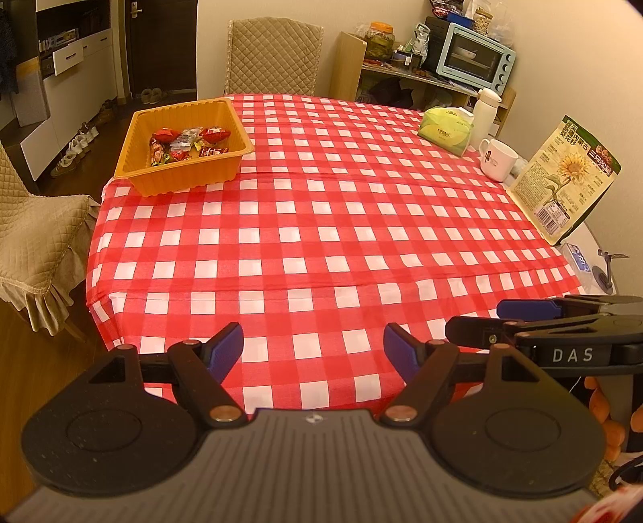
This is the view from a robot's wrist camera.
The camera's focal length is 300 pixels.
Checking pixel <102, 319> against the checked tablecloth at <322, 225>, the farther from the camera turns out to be the checked tablecloth at <322, 225>.
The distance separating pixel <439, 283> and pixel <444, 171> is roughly 356 millimeters.
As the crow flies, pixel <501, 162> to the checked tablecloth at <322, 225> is 514 millimeters.
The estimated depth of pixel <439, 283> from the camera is 389 millimeters.
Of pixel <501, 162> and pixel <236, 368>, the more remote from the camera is pixel <501, 162>.
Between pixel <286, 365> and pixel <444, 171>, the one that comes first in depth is pixel <286, 365>.
